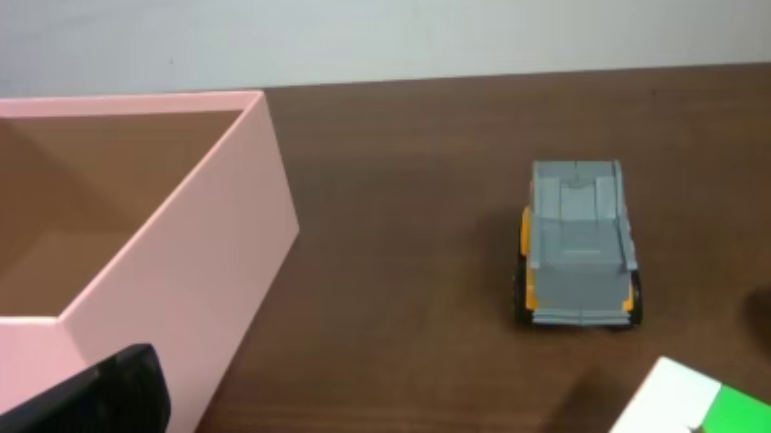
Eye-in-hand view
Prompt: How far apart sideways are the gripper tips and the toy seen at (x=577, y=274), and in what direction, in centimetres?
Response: right by 4.8 cm

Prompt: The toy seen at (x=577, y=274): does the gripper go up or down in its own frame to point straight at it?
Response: down

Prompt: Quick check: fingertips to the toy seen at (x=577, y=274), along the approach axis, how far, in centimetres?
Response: approximately 16.5 cm

